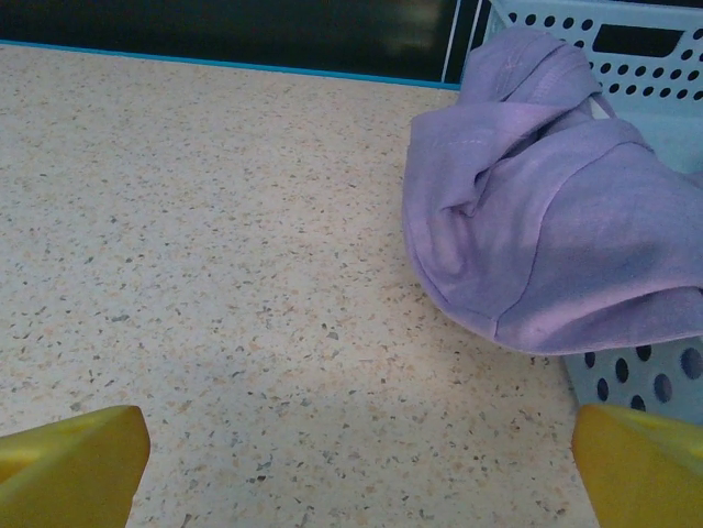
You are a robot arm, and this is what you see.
<question>At which pixel can you see the pale blue basket, and how far away, in cm? If something is missing from the image, reply 'null'.</question>
<answer>(648, 380), 14.2 cm</answer>
<question>depth from camera for the spot at (646, 405)</question>
<answer>roughly 14.4 cm</answer>
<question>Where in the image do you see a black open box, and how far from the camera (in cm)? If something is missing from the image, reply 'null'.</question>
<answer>null</answer>
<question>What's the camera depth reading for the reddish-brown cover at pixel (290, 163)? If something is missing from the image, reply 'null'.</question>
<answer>null</answer>
<question>Is the gap between the camera and the lavender-purple t-shirt at pixel (550, 231) smaller than 30 cm? Yes or no? If something is missing from the image, reply 'null'.</question>
<answer>yes</answer>
